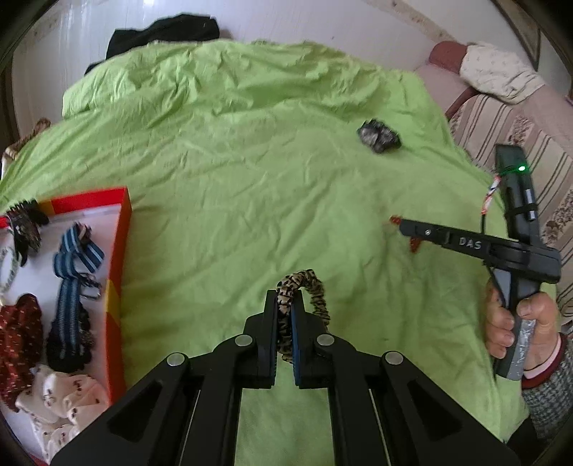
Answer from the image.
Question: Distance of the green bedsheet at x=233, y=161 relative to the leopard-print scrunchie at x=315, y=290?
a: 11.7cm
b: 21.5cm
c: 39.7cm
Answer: b

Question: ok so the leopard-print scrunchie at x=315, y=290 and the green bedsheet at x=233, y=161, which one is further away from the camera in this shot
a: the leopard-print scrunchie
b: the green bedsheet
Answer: b

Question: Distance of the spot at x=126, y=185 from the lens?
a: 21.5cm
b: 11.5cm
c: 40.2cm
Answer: a

